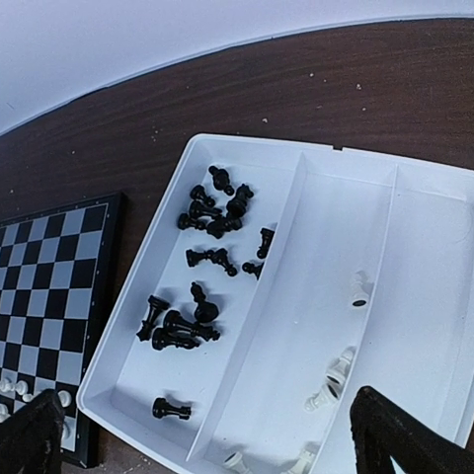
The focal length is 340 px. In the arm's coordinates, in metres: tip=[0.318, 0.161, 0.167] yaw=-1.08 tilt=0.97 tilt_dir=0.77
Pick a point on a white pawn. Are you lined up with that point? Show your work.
White pawn: pixel (327, 397)
Going straight down, the gripper lands at: (290, 403)
Error right in the picture: about 0.027 m
Error up in the picture: about 0.002 m
Picture right, in the arm's axes = (cos(yaw), sin(yaw)) = (cos(-1.08), sin(-1.08)) = (0.471, -0.882)
Picture up, in the arm's axes = (-sin(yaw), cos(yaw)) = (0.882, 0.471)
Move = error right * picture right + error up * picture up = 0.027 * (0.471, -0.882) + 0.002 * (0.882, 0.471) = (0.014, -0.023) m
Goal = tip + move = (0.318, 0.161) + (0.014, -0.023) = (0.332, 0.138) m
Distance to move = sqrt(0.014^2 + (-0.023)^2) = 0.027 m
Lined up (within 0.02 m)? 0.027 >= 0.02, so no
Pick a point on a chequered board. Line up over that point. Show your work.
Chequered board: pixel (35, 315)
Going straight down, the gripper lands at: (290, 403)
Error right in the picture: about -0.258 m
Error up in the picture: about 0.087 m
Picture right, in the arm's axes = (cos(yaw), sin(yaw)) = (cos(-1.08), sin(-1.08)) = (0.471, -0.882)
Picture up, in the arm's axes = (-sin(yaw), cos(yaw)) = (0.882, 0.471)
Move = error right * picture right + error up * picture up = -0.258 * (0.471, -0.882) + 0.087 * (0.882, 0.471) = (-0.045, 0.269) m
Goal = tip + move = (0.318, 0.161) + (-0.045, 0.269) = (0.273, 0.430) m
Distance to move = sqrt((-0.045)^2 + 0.269^2) = 0.273 m
Lined up before moving (within 0.02 m)? 0.273 >= 0.02, so no
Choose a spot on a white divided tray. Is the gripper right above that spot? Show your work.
White divided tray: pixel (417, 224)
Going straight down, the gripper lands at: (290, 403)
Error right in the picture: about 0.121 m
Error up in the picture: about 0.120 m
Picture right, in the arm's axes = (cos(yaw), sin(yaw)) = (cos(-1.08), sin(-1.08)) = (0.471, -0.882)
Picture up, in the arm's axes = (-sin(yaw), cos(yaw)) = (0.882, 0.471)
Move = error right * picture right + error up * picture up = 0.121 * (0.471, -0.882) + 0.120 * (0.882, 0.471) = (0.163, -0.050) m
Goal = tip + move = (0.318, 0.161) + (0.163, -0.050) = (0.481, 0.111) m
Distance to move = sqrt(0.163^2 + (-0.050)^2) = 0.170 m
Lined up (within 0.02 m)? 0.170 >= 0.02, so no
